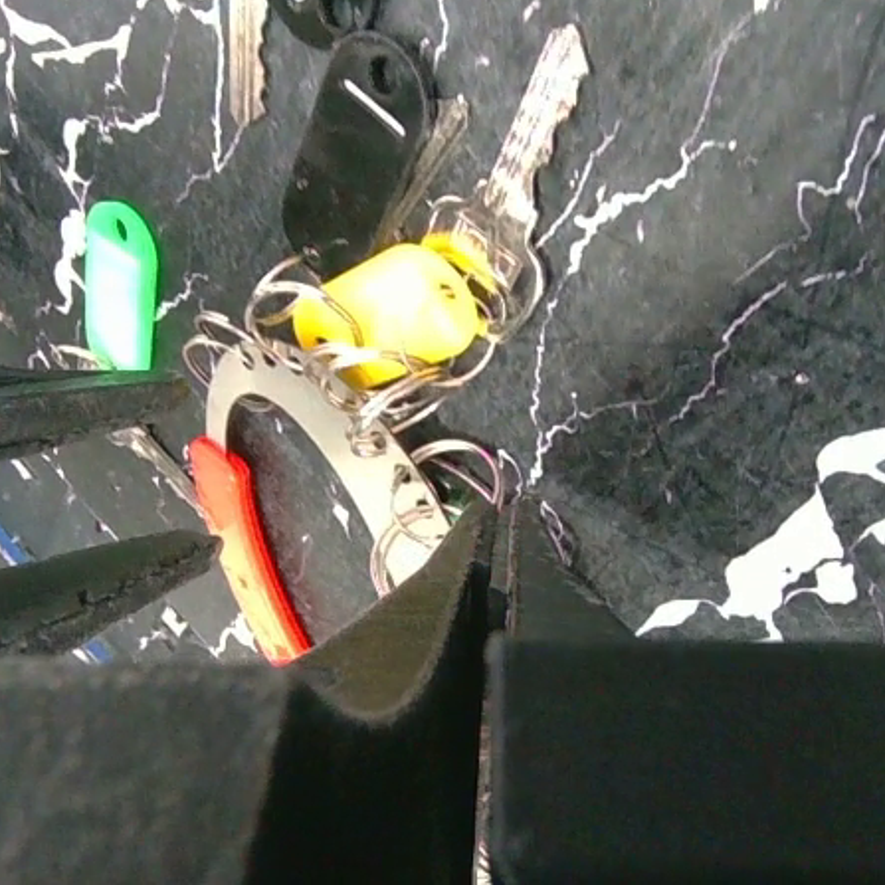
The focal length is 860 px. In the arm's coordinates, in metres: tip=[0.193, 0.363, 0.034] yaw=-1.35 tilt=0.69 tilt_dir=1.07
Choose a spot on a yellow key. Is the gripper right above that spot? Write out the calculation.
Yellow key: at (402, 295)
Going straight down, the gripper lands at: (549, 477)
Gap right in the picture: about -0.026 m
Gap up in the picture: about 0.034 m
Picture right, in the arm's axes = (cos(yaw), sin(yaw)) = (cos(-1.35), sin(-1.35)) = (0.219, -0.976)
Picture up, in the arm's axes = (-sin(yaw), cos(yaw)) = (0.976, 0.219)
Move = gap right * picture right + gap up * picture up = -0.026 * (0.219, -0.976) + 0.034 * (0.976, 0.219) = (0.027, 0.033) m
Target = tip + move = (0.193, 0.363) + (0.027, 0.033) = (0.220, 0.396) m
Length of the move = sqrt(0.027^2 + 0.033^2) = 0.043 m
Lined up (within 0.02 m)? 0.043 >= 0.02, so no
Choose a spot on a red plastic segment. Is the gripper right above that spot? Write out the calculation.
Red plastic segment: at (222, 478)
Going straight down, the gripper lands at: (549, 477)
Gap right in the picture: about -0.089 m
Gap up in the picture: about -0.023 m
Picture right, in the arm's axes = (cos(yaw), sin(yaw)) = (cos(-1.35), sin(-1.35)) = (0.219, -0.976)
Picture up, in the arm's axes = (-sin(yaw), cos(yaw)) = (0.976, 0.219)
Move = gap right * picture right + gap up * picture up = -0.089 * (0.219, -0.976) + (-0.023) * (0.976, 0.219) = (-0.042, 0.082) m
Target = tip + move = (0.193, 0.363) + (-0.042, 0.082) = (0.151, 0.445) m
Length of the move = sqrt((-0.042)^2 + 0.082^2) = 0.092 m
Lined up (within 0.02 m)? 0.092 >= 0.02, so no
